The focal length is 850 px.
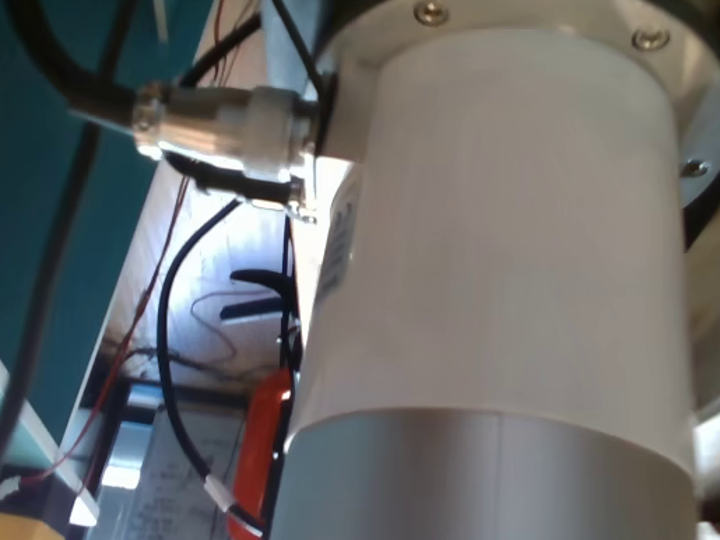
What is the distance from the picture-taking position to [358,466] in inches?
6.38

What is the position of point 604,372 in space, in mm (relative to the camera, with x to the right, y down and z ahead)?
(48, 20, 166)

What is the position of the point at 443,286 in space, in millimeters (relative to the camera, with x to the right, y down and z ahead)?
(17, 3, 175)

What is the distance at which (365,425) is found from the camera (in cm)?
16.6

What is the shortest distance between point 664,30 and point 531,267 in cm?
7.9

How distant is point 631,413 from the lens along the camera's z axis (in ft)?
0.541

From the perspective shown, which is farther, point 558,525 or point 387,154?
point 387,154

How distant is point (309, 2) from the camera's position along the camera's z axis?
229mm

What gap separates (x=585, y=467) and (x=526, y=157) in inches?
2.74

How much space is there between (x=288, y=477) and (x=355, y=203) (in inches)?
2.62

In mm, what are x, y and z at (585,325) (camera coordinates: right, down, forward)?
(45, 11, 170)

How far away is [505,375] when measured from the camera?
162 mm

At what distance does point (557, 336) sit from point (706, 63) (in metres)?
0.096

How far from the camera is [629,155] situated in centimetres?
19.8

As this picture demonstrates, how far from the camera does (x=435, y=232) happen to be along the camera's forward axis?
0.183 metres

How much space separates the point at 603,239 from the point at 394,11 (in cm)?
8.1

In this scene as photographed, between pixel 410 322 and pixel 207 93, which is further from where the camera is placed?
pixel 207 93

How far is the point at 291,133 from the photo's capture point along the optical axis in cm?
22.5

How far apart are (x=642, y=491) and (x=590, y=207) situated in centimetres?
6.1

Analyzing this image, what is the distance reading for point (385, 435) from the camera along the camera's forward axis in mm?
162

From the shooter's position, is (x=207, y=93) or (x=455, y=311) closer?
(x=455, y=311)
